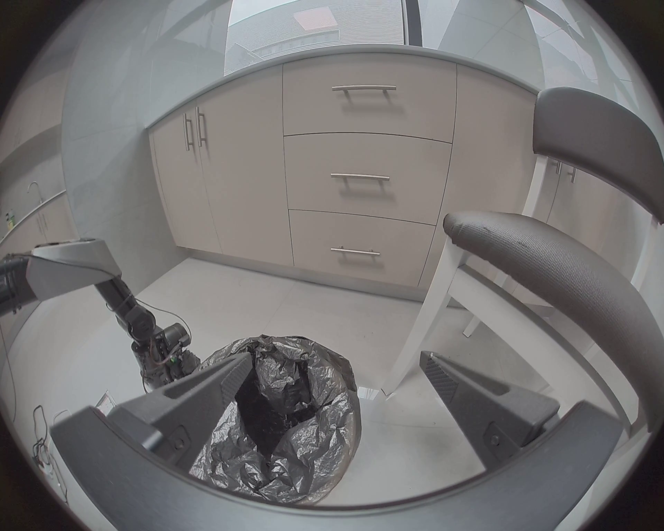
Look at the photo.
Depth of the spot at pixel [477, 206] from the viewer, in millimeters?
392 millimeters.
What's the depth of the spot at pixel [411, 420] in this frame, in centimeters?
32.4 centimeters.
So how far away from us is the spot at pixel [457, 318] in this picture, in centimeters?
58.8 centimeters.
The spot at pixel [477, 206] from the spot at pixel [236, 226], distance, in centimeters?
81.2 centimeters.
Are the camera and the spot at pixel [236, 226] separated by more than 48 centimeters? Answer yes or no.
Yes.
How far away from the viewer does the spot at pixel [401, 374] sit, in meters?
0.317 meters.
